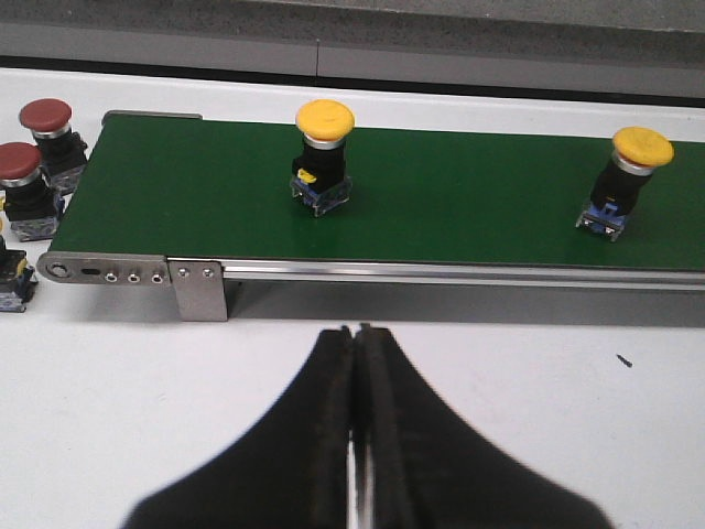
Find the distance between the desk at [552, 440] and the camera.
14.4 inches
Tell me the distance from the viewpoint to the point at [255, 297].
16.5 inches
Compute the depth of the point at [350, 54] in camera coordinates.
23.5 inches
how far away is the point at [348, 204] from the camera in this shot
15.7 inches
